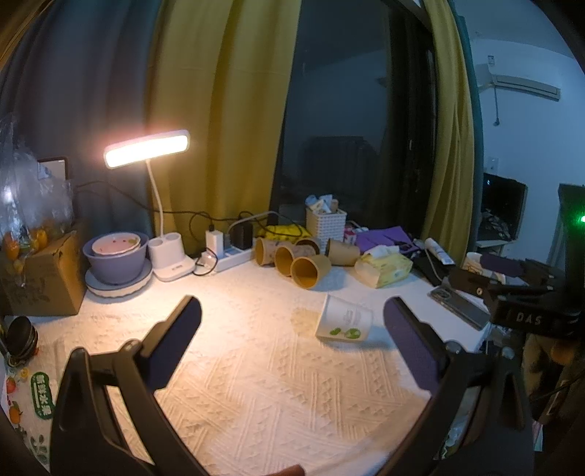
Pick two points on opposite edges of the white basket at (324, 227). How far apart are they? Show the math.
Actual size ≈ 10.9 cm
Edges: (308, 230), (343, 232)
Size in the image = √((343 - 308)² + (232 - 230)²) = 35 px
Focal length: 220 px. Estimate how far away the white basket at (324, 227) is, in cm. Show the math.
Distance = focal length · actual size / size in the image = 220 · 10.9 / 35 = 68.5 cm
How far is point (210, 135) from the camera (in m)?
0.486
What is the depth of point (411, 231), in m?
1.131
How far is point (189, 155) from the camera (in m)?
0.470
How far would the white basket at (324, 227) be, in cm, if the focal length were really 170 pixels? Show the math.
Distance = focal length · actual size / size in the image = 170 · 10.9 / 35 = 52.9 cm
